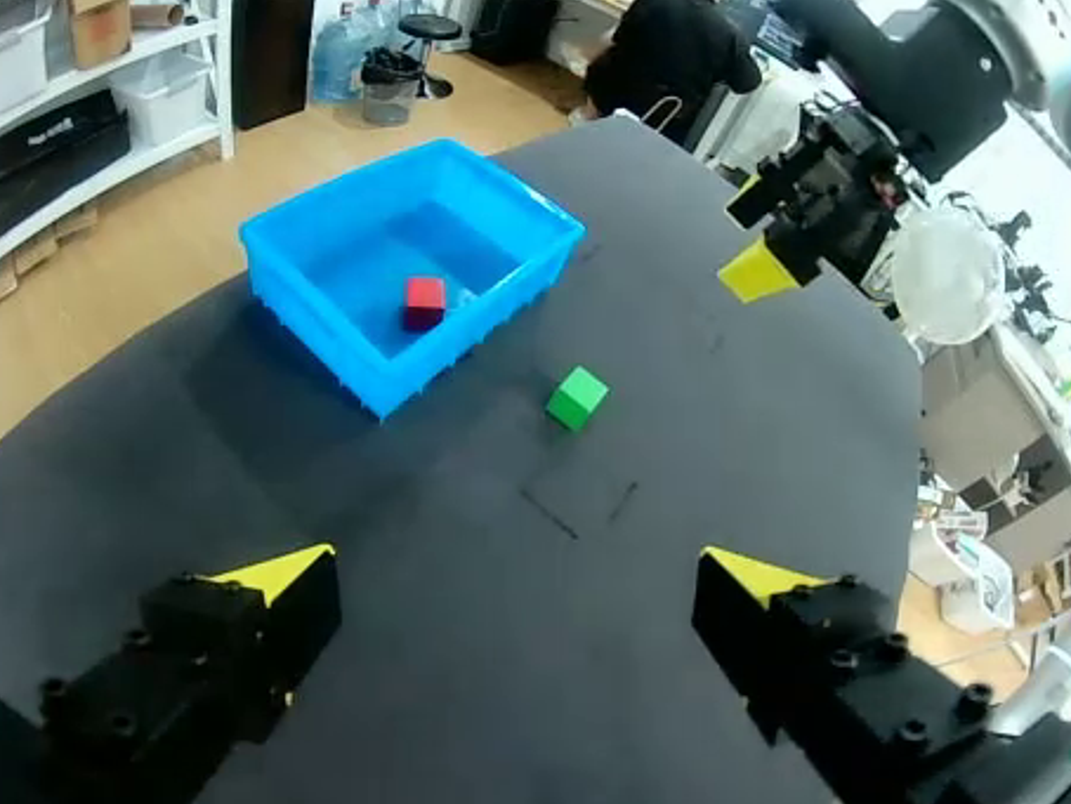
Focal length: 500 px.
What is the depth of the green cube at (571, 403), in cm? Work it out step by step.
Actual span ≈ 4.6 cm
Edges: (554, 422), (597, 378)
Span in pixels = √((597 − 554)² + (422 − 378)²) = 62 px
Depth = focal length × actual span ÷ span in pixels = 500 × 4.6 ÷ 62 = 37.1 cm
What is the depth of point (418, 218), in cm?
45.4
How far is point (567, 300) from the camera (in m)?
0.452
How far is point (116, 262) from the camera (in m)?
1.117
